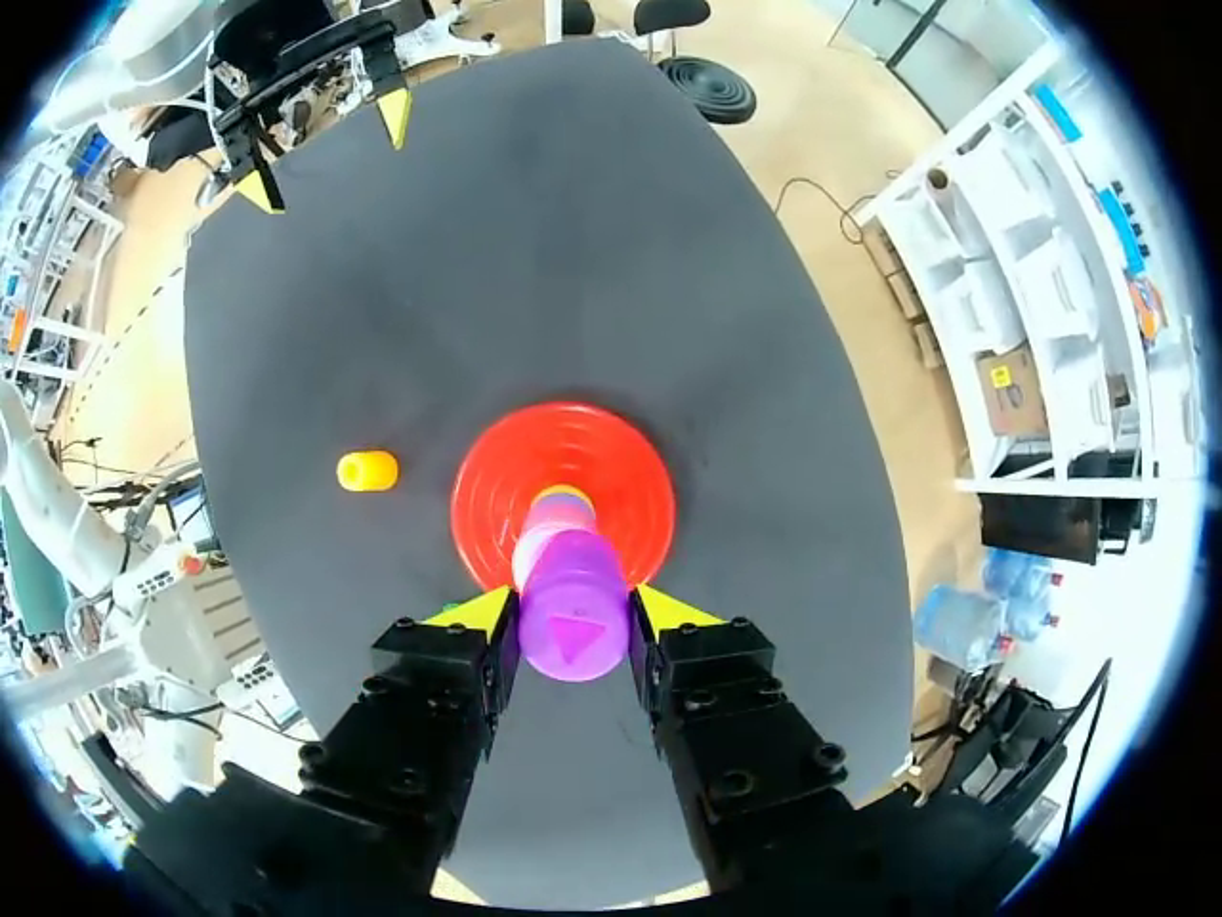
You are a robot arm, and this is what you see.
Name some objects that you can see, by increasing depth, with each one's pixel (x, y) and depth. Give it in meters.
1. yellow cup: [358, 470]; 0.258 m
2. red plate: [592, 449]; 0.292 m
3. cardboard box: [927, 341]; 1.000 m
4. cardboard box: [902, 287]; 1.007 m
5. cardboard box: [879, 245]; 1.022 m

